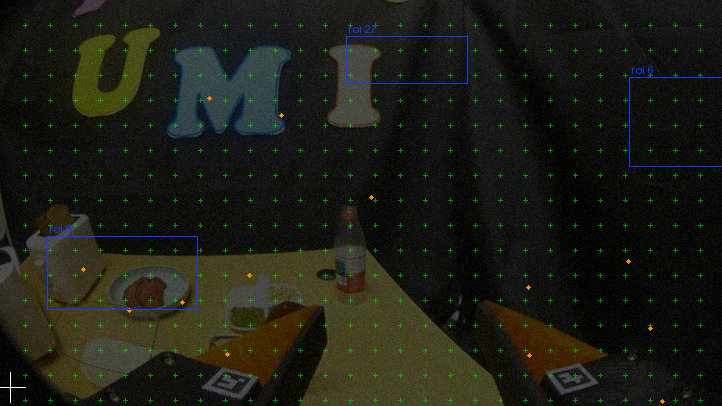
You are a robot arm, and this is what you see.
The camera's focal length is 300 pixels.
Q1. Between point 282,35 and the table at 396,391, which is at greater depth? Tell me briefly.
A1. That's point 282,35.

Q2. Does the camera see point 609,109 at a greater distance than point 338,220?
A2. Nope.

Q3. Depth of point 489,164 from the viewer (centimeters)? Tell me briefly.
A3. I'd estimate 73.6 cm.

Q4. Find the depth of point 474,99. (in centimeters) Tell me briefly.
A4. That's 76.9 cm.

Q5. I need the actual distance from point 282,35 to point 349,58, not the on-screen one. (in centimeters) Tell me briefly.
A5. It's about 23.3 cm.

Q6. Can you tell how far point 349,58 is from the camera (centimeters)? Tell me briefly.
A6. I'd estimate 81.0 cm.

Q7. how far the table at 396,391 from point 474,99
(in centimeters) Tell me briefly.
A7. Looks like 83.5 cm.

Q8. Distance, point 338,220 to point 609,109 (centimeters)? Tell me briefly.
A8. About 81.4 cm apart.

